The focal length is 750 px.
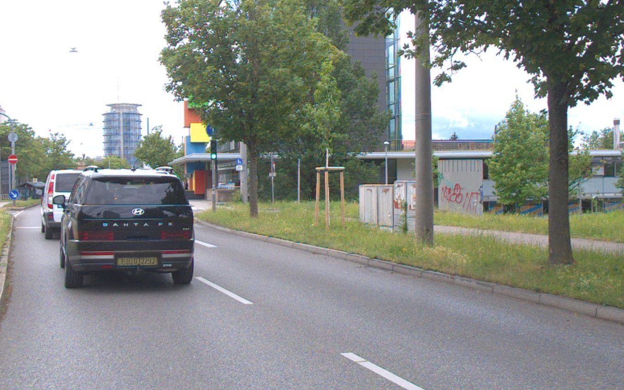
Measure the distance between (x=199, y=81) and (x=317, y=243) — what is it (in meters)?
12.5

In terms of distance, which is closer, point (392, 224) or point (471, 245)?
point (471, 245)

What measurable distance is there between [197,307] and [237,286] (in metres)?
2.10

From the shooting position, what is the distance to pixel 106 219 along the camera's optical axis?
9830 millimetres

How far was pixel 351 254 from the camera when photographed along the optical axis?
1536 cm

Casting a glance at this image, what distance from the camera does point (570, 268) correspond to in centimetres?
1163

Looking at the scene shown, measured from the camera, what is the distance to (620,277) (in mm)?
9683

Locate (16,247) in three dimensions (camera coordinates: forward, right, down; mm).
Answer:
(17564, -7027, 1200)

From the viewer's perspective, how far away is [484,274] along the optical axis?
11.3 m

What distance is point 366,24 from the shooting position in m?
13.7

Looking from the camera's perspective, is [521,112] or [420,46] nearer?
[420,46]

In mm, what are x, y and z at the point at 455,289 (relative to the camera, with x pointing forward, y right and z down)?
(10936, 2059, 1297)

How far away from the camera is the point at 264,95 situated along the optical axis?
82.5 ft

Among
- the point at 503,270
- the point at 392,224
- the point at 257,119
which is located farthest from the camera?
the point at 257,119

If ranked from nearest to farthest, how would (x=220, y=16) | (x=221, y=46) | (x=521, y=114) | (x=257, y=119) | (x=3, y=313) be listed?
(x=3, y=313) → (x=221, y=46) → (x=220, y=16) → (x=257, y=119) → (x=521, y=114)

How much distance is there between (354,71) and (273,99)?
1006 inches

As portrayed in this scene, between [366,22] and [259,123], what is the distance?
43.2 ft

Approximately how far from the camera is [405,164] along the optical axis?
67.2 metres

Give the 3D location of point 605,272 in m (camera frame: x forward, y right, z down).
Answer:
(10.71, 4.11, 1.03)

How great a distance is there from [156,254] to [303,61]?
16988 millimetres

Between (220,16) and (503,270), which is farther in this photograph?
(220,16)

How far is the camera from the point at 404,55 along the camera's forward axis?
1441 centimetres

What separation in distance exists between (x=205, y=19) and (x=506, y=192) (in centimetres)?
2804
